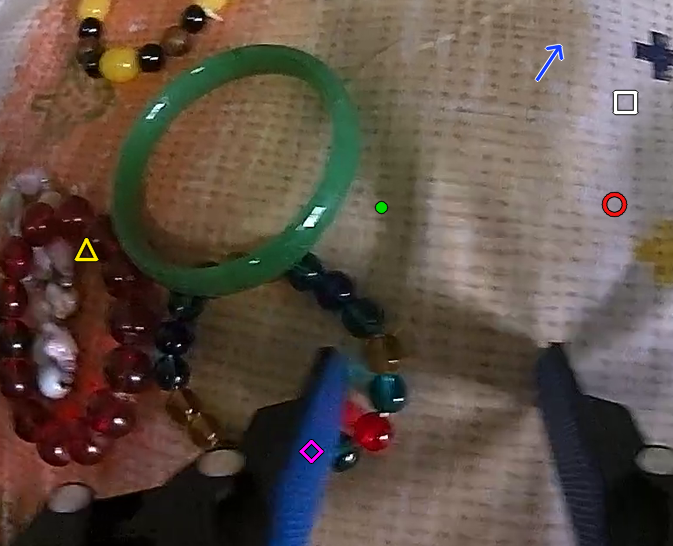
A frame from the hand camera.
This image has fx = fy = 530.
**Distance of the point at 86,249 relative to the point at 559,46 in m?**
0.149

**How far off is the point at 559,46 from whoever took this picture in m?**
0.124

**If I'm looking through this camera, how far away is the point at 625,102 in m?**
0.117

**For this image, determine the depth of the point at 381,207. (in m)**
0.129

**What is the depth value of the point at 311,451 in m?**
0.090

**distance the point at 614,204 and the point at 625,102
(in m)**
0.029

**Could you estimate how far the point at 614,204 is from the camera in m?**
0.113

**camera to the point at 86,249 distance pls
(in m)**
0.150

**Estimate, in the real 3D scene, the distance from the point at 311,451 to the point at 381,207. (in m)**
0.063

